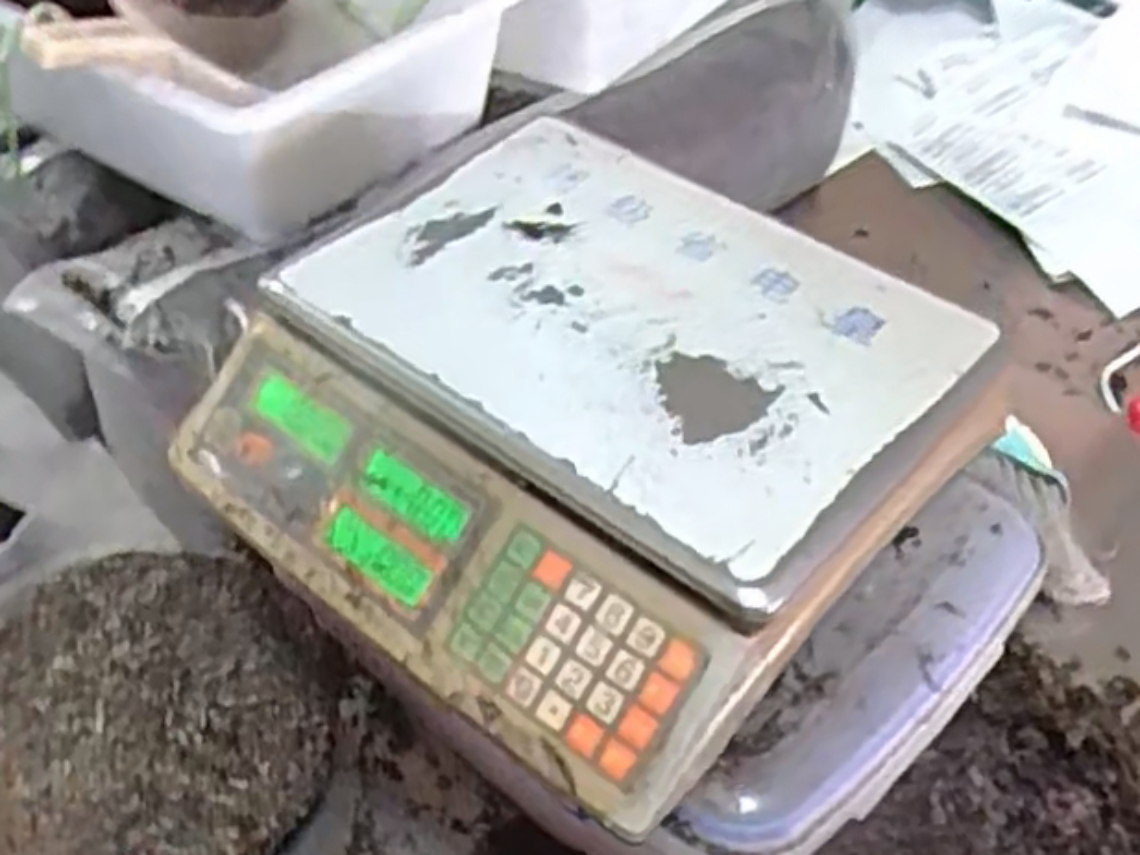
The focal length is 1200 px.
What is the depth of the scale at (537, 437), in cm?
61.7
